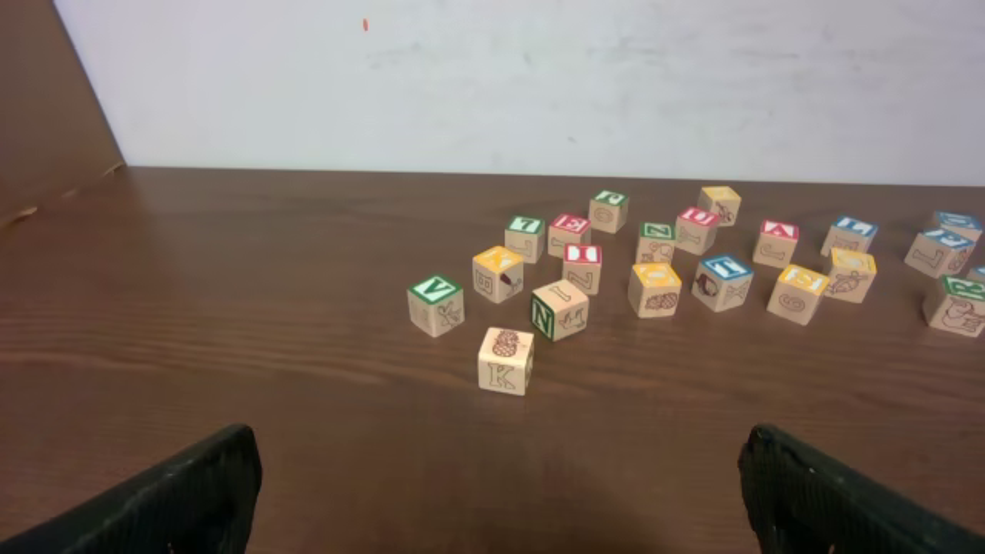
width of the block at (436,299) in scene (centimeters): 4.3
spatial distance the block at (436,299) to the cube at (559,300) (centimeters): 8.7
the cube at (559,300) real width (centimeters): 4.2
